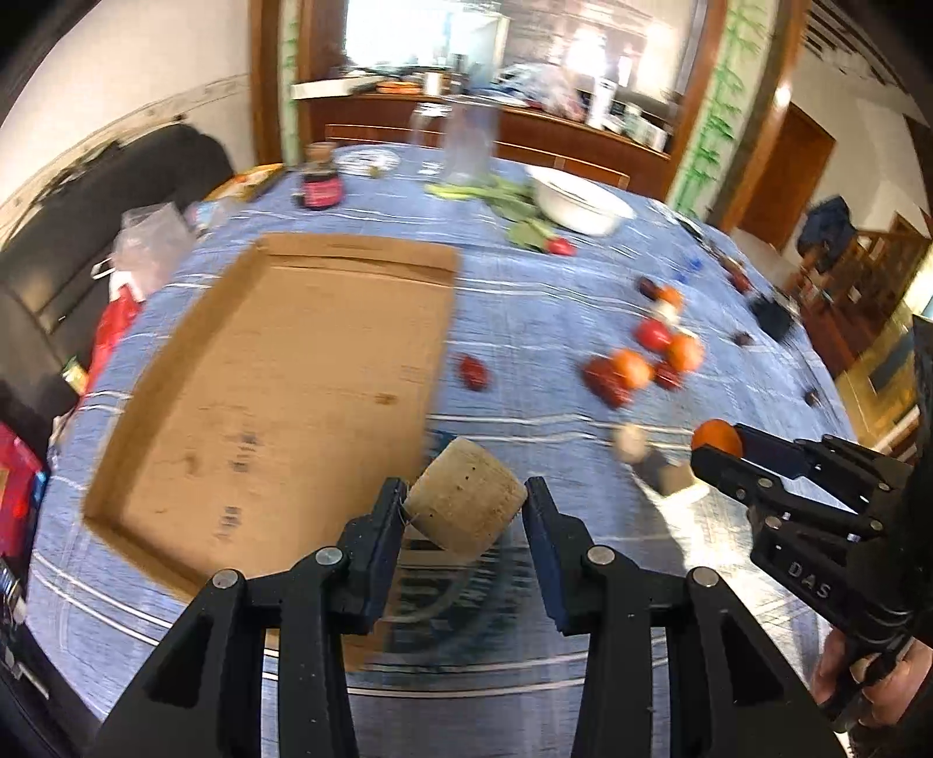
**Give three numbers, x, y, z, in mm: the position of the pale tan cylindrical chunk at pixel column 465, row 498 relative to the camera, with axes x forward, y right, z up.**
[103, 0, -31]

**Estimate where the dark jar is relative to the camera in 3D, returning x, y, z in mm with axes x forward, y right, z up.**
[376, -182, 263]

